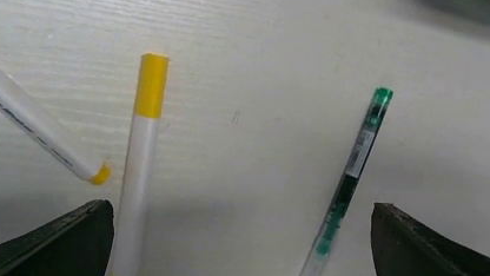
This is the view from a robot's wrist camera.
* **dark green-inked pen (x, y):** column 346, row 191
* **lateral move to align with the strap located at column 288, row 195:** Strap not found.
